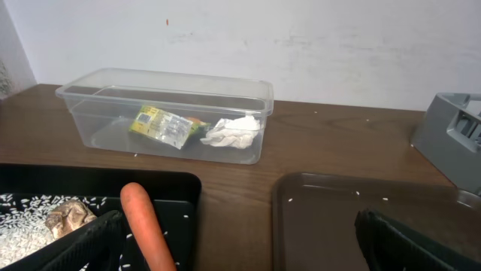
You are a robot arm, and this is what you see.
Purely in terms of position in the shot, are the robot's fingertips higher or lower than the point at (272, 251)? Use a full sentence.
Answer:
In the shot, the robot's fingertips appear higher than the point at (272, 251).
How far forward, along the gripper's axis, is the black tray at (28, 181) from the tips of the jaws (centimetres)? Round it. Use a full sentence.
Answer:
The axial distance from the jaws to the black tray at (28, 181) is 18 cm.
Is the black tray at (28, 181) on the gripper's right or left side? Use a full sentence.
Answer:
The black tray at (28, 181) is positioned to the gripper's left.
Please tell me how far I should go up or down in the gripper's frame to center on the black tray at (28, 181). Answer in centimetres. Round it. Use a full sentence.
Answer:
For the arm to point straight at the black tray at (28, 181), its up/down shift in the end effector's frame is 11 cm down.
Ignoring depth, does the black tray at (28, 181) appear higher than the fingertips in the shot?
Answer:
Yes.
